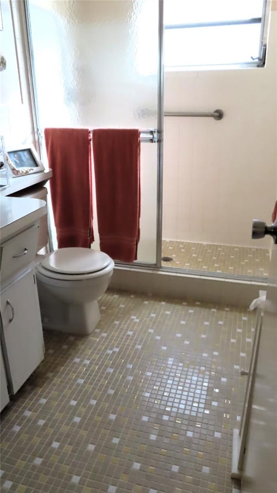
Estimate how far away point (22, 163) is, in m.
2.279
